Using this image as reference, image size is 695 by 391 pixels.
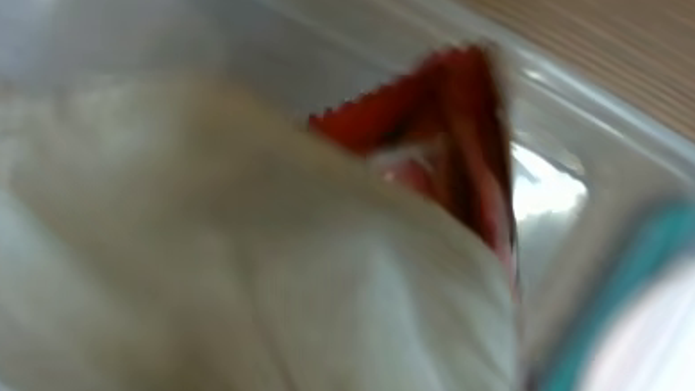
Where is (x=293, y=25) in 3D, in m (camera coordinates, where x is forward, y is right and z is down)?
(0.265, -0.024, -0.076)

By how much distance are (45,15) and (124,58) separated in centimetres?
3.8

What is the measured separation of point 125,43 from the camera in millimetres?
267

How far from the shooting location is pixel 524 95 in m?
0.26

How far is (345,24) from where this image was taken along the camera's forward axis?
0.26 meters

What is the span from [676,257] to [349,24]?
0.18 metres

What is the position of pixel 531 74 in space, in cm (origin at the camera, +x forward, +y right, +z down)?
(26.3, 8.3, -5.5)

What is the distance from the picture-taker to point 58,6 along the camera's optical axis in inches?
10.41

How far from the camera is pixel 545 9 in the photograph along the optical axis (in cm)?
26.1

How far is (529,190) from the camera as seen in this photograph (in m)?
0.27

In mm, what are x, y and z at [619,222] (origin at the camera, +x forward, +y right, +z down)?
(263, 126, 12)

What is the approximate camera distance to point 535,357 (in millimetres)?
271

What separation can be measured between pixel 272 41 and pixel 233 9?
2.2 centimetres

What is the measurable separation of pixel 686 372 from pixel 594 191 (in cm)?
10.0

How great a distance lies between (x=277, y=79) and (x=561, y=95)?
12.9 cm

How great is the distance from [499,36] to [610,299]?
0.13 meters

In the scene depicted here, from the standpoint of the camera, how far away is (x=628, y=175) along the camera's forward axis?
0.26 metres

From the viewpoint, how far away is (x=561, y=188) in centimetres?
26.7
